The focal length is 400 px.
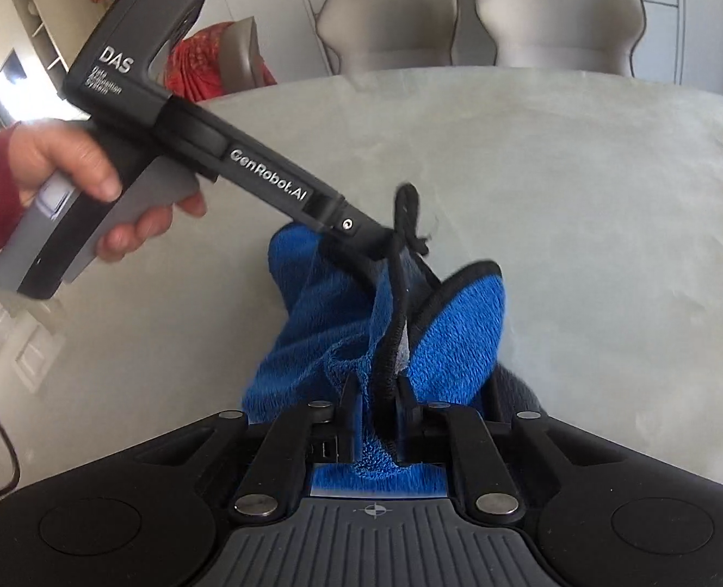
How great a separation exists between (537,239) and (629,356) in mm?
119

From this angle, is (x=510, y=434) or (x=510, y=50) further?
(x=510, y=50)

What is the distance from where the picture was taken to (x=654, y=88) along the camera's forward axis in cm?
41.0

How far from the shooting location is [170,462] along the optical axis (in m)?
0.073

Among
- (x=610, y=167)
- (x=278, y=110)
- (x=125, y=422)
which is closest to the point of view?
(x=125, y=422)

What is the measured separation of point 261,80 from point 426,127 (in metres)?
0.916

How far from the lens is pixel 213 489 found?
0.065 metres

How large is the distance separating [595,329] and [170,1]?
29.1cm

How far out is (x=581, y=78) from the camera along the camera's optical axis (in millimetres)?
463

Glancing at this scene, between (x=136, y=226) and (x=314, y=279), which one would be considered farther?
(x=314, y=279)

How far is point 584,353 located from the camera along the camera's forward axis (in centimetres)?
21.9

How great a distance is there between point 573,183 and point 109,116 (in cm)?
34.9

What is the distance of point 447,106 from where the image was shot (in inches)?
18.65

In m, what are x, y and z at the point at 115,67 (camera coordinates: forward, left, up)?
(0.127, 0.103, 0.093)

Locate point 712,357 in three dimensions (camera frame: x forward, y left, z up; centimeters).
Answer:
(18.4, -22.2, -4.1)

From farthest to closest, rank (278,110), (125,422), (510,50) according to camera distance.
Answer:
(510,50)
(278,110)
(125,422)

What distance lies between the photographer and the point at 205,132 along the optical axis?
0.483ft

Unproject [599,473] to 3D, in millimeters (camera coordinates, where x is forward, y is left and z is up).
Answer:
(58, -42, -32)

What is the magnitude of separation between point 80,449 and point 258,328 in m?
0.198

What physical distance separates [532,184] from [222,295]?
0.956ft

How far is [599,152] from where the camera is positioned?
34.2 centimetres

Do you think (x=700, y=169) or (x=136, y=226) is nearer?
(x=136, y=226)

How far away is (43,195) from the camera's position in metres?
0.147
